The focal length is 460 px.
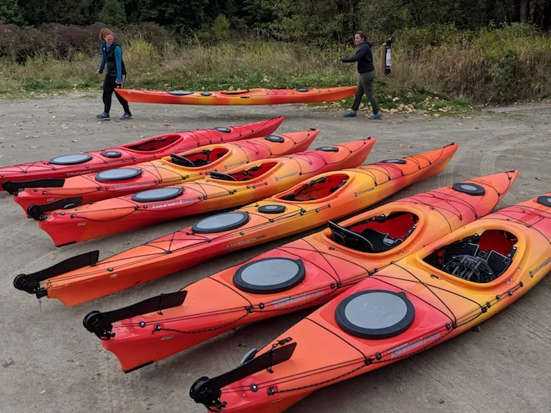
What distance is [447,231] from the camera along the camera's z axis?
421 centimetres

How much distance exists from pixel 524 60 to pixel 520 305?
10.3m

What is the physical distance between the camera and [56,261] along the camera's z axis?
4.34m

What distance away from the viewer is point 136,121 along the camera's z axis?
9.72 metres

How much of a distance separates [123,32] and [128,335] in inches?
845

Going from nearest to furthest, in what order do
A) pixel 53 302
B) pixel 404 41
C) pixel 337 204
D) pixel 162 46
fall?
pixel 53 302 < pixel 337 204 < pixel 404 41 < pixel 162 46

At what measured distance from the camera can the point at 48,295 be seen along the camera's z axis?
3.31m

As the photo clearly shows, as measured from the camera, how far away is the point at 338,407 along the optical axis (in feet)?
8.91

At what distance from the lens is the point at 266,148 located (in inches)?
256

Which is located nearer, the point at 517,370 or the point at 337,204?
the point at 517,370

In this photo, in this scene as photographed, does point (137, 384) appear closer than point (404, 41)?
Yes

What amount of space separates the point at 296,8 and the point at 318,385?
19572 millimetres

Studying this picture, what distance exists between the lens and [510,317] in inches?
136

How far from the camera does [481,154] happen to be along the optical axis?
732cm

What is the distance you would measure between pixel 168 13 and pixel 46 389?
3832 centimetres

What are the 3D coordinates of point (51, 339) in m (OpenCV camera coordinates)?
(-1.58, 0.94, 3.27)

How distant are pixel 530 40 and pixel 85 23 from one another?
34.1 m

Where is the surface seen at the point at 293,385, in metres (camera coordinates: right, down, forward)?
(0.09, 0.93, 2.44)

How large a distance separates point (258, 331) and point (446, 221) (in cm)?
206

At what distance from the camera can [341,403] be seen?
2.74m

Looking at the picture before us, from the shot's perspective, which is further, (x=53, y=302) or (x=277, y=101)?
(x=277, y=101)

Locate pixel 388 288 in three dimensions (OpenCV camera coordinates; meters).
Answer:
(0.79, 0.58, 3.28)

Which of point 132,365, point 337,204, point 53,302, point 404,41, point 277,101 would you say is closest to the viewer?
point 132,365
